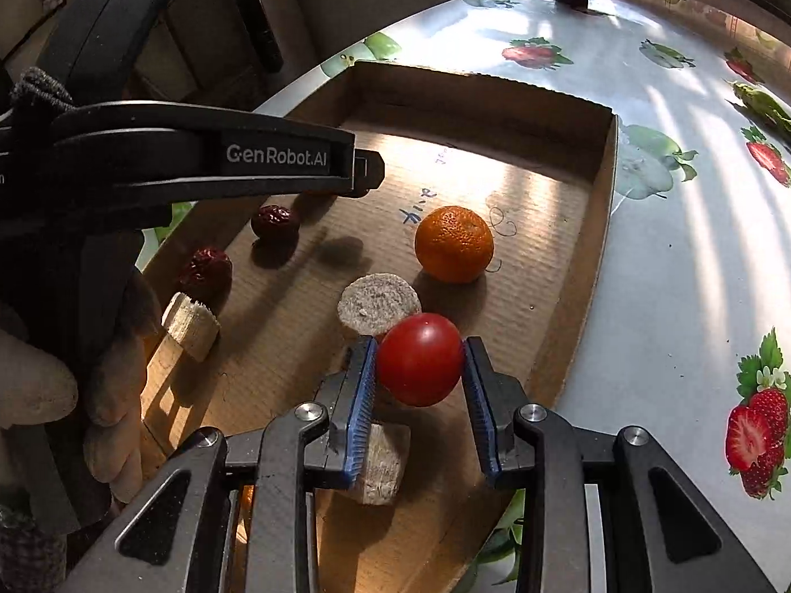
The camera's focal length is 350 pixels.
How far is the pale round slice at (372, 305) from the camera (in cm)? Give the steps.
True size ≈ 2.9 cm
Edge pixels: (343, 326), (407, 283)
Size in the image = √((407 - 343)² + (326 - 283)²) = 77 px
Depth = focal length × true size / size in the image = 350 × 2.9 / 77 = 13.2 cm
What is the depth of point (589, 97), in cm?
24.0
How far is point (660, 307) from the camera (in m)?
0.140
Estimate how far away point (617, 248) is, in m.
0.162
